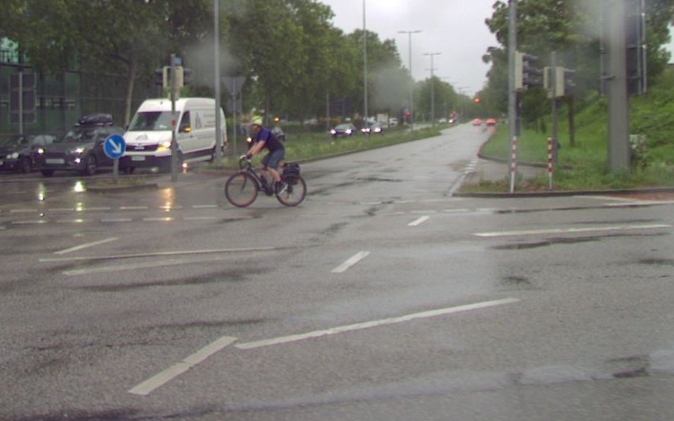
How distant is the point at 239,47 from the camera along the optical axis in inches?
2185

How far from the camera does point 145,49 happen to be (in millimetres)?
39724

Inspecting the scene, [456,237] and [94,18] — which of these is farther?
[94,18]

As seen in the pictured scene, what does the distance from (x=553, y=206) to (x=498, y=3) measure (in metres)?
27.8

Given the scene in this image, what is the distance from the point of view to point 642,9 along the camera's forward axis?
20873 mm

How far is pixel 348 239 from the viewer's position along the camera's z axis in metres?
11.4

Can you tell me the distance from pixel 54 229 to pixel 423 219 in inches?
239

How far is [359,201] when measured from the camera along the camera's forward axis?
17.7 metres

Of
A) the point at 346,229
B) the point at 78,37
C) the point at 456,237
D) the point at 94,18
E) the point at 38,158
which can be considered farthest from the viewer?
the point at 94,18

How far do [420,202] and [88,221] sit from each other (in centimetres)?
707

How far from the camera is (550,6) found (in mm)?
40393

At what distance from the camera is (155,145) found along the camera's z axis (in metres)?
25.9

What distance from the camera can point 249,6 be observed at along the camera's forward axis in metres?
57.5

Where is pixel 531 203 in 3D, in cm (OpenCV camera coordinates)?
(371, -18, 1699)

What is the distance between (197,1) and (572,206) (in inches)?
1093

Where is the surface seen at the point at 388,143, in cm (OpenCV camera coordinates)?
(361, -488, 6170)

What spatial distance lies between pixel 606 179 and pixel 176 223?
38.2 feet

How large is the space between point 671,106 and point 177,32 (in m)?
27.6

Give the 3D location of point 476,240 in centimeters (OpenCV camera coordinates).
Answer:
(180, 37, 1152)

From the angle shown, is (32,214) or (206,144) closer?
(32,214)

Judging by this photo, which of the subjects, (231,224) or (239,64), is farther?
(239,64)

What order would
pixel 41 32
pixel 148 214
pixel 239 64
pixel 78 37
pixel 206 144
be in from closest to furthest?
pixel 148 214
pixel 206 144
pixel 41 32
pixel 78 37
pixel 239 64

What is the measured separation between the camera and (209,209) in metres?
15.7
